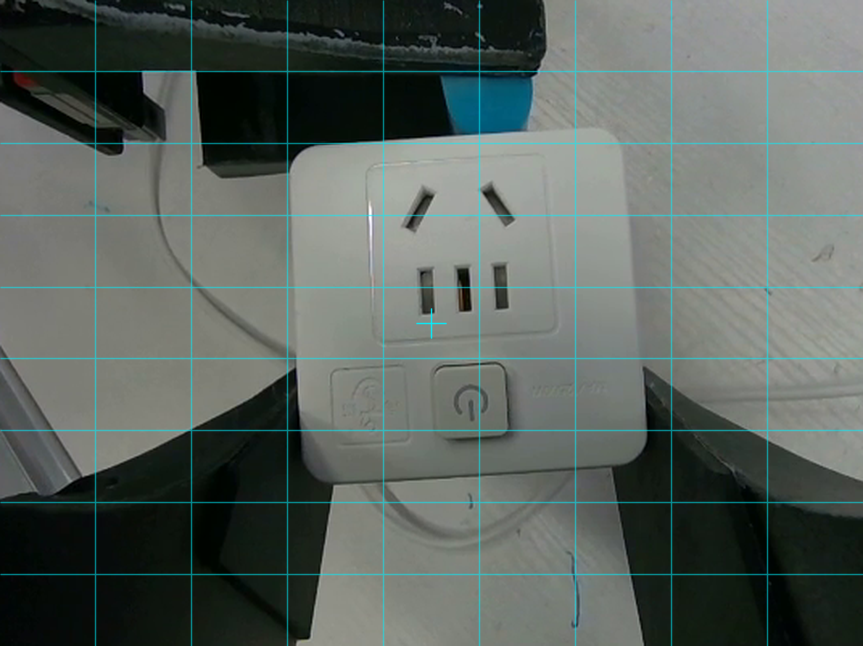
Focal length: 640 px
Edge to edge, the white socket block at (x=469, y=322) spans 6 centimeters.
